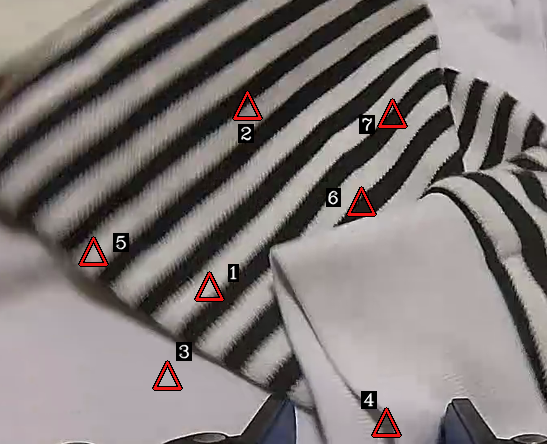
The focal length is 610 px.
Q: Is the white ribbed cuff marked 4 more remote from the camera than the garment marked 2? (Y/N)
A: N.
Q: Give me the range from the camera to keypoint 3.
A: Roughly 16.0 centimetres from the viewpoint.
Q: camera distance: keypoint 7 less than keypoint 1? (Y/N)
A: N.
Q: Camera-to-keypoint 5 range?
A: Approximately 17.6 centimetres.
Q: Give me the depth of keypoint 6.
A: Depth: 19.4 centimetres.
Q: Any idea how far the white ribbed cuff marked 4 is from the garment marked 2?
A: About 11.1 centimetres.
